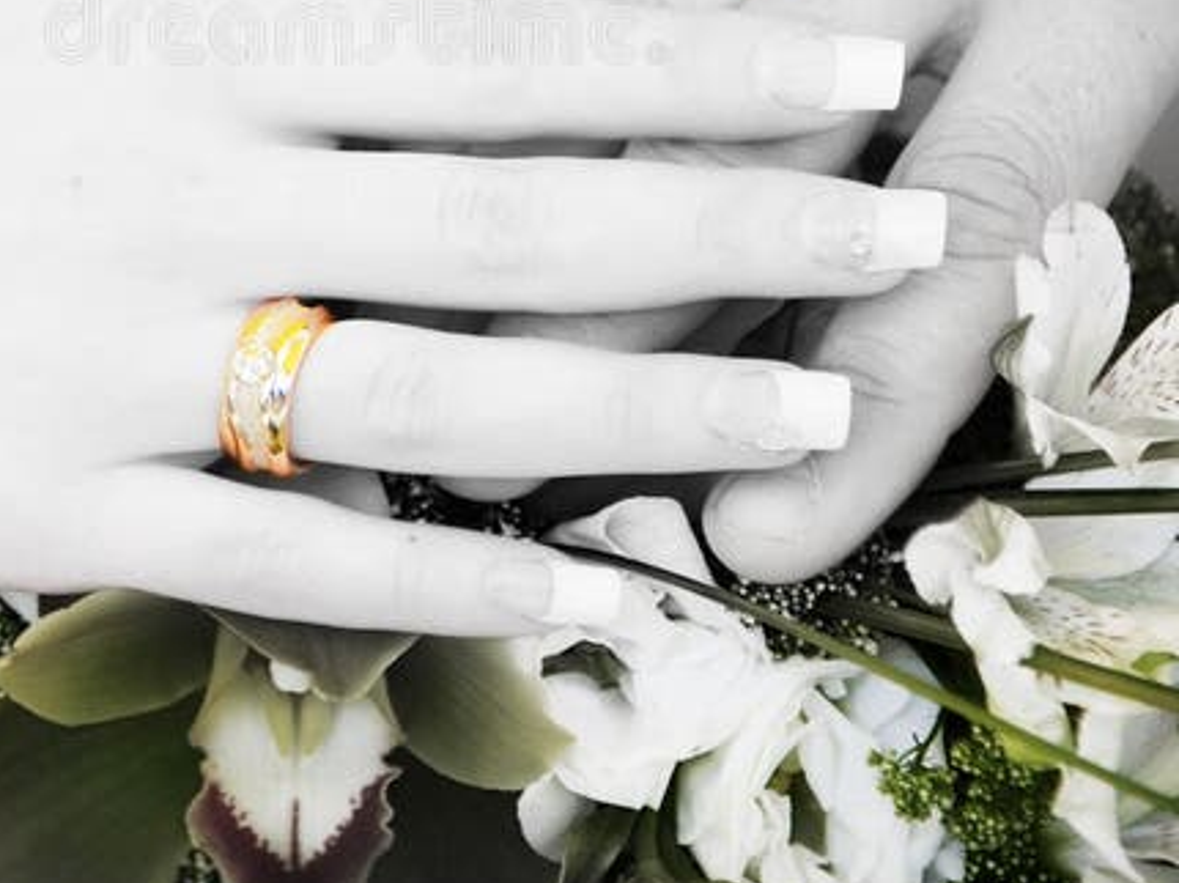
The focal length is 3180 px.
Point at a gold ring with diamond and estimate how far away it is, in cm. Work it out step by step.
Location: (267, 385)
Edge pixels: (248, 473), (286, 297)
Size in the image = √((286 - 248)² + (473 - 297)²) = 180 px
Actual size ≈ 1.9 cm
Depth = focal length × actual size / size in the image = 3180 × 1.9 / 180 = 33.6 cm
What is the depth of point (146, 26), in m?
0.353
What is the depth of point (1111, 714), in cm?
29.7
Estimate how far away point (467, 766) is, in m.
0.313
